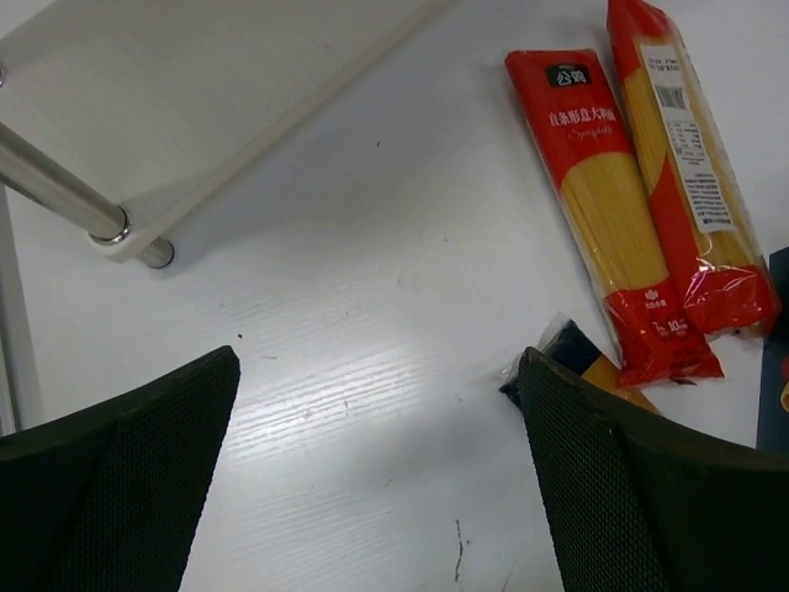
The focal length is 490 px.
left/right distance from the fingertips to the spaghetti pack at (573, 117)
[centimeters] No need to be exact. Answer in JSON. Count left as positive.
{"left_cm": -15}

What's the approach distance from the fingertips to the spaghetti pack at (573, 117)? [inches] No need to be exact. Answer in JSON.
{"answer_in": 11}

